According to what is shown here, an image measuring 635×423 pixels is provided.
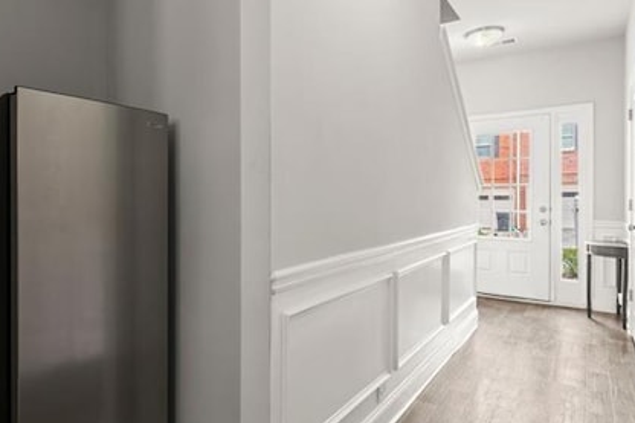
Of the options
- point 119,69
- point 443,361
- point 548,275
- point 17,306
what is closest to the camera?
point 17,306

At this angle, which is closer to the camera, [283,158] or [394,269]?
[283,158]

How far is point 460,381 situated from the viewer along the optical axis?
286cm

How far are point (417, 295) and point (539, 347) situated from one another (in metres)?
1.42

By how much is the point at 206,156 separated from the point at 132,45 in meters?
0.68

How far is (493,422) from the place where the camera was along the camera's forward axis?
234 centimetres

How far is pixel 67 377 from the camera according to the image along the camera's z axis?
4.45 ft

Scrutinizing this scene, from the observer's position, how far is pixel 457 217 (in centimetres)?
349

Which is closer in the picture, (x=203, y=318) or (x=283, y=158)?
(x=283, y=158)

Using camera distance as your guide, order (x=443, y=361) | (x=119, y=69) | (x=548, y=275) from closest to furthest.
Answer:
(x=119, y=69) → (x=443, y=361) → (x=548, y=275)

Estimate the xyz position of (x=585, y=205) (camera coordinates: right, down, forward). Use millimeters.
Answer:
(2506, -56, 4910)

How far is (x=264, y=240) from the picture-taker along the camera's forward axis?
1392 mm

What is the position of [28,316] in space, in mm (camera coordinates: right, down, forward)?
(-821, 299, 1251)

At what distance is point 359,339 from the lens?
198cm

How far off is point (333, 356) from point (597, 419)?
1.48 metres

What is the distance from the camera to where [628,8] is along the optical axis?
13.3 ft

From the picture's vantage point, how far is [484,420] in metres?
2.36

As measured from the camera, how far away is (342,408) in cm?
184

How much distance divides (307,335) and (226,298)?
326 millimetres

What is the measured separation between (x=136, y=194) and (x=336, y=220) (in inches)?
28.5

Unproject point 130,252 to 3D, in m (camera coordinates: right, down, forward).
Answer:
(-0.65, 0.14, 1.56)

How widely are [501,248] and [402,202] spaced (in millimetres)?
3200

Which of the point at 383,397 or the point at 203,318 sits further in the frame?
the point at 383,397
